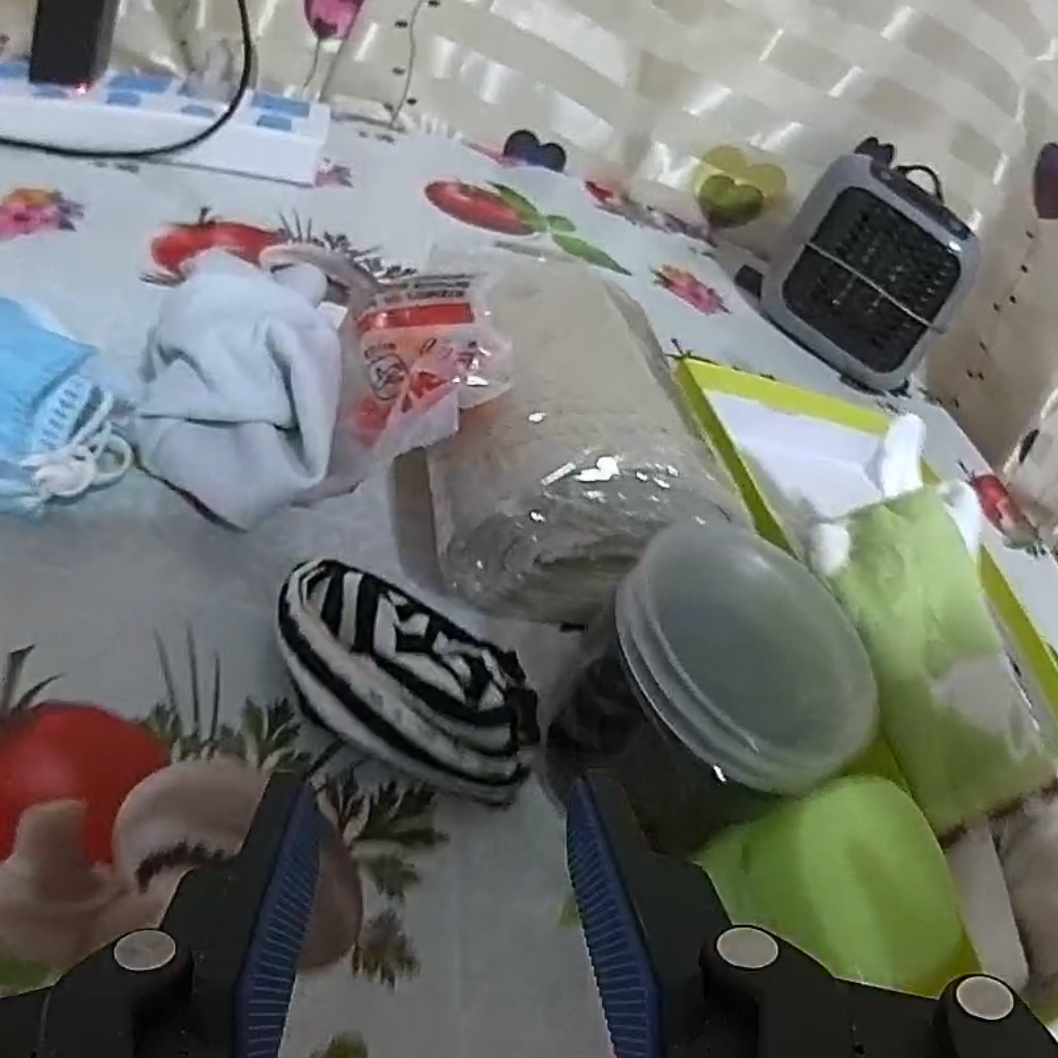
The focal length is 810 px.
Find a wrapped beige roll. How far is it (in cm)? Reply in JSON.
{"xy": [563, 440], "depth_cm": 20.0}
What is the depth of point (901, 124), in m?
0.470
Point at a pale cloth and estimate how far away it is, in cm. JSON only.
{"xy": [249, 393], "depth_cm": 20.7}
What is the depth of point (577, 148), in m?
0.511
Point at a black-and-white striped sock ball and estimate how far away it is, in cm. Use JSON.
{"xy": [406, 697], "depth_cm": 17.2}
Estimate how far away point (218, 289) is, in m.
0.217
